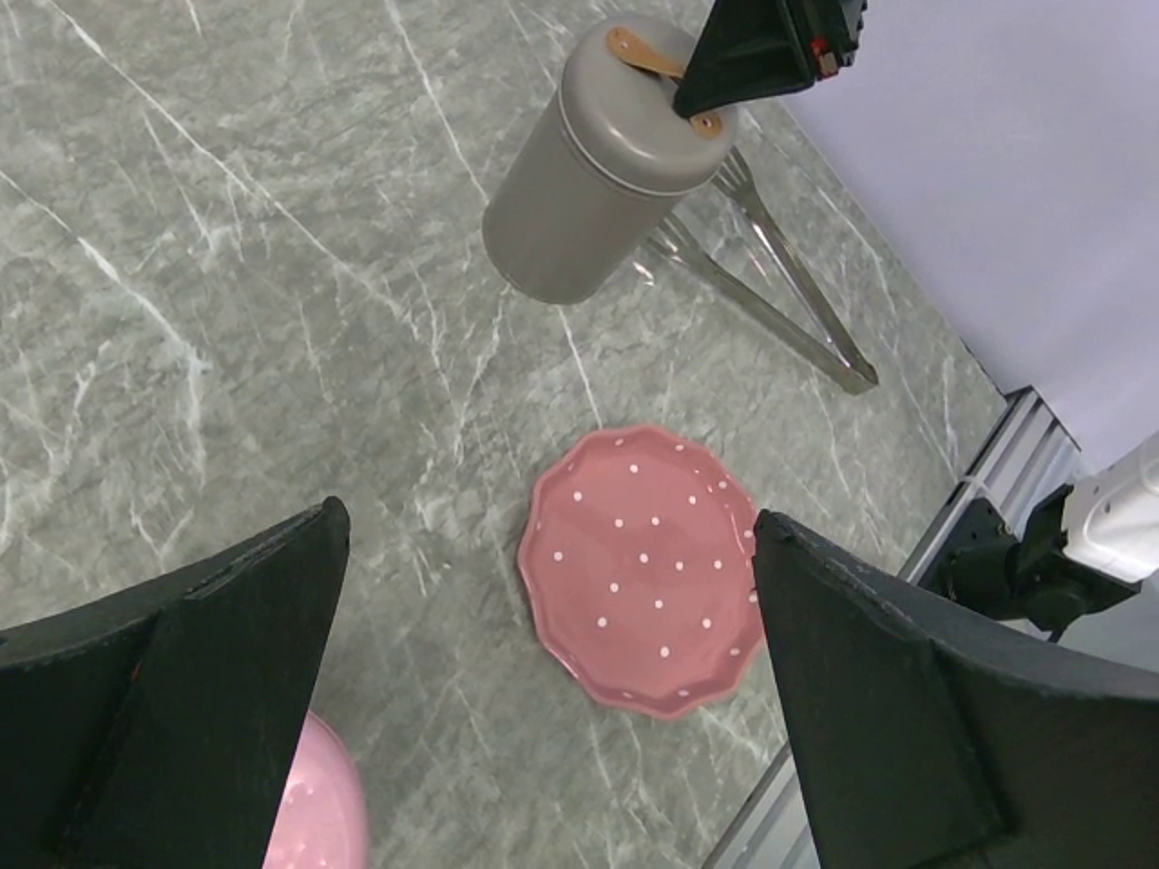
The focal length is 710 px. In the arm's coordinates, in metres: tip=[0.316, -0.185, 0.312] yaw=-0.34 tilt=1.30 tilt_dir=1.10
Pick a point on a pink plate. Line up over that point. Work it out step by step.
Pink plate: at (638, 542)
Going straight down, the gripper lands at: (345, 649)
Error right in the image ≈ 0.186 m
Error up in the image ≈ 0.082 m
Image right, in the arm's axes = (cos(yaw), sin(yaw)) = (cos(-0.34), sin(-0.34)) = (0.943, -0.333)
Image up, in the arm's axes = (-sin(yaw), cos(yaw)) = (0.333, 0.943)
Move = error right * image right + error up * image up = 0.186 * (0.943, -0.333) + 0.082 * (0.333, 0.943) = (0.203, 0.015) m
Goal = tip + move = (0.316, -0.185) + (0.203, 0.015) = (0.519, -0.170) m
Distance to move = sqrt(0.203^2 + 0.015^2) = 0.204 m
Lined up to begin with (within 0.02 m)? 0.204 >= 0.02, so no
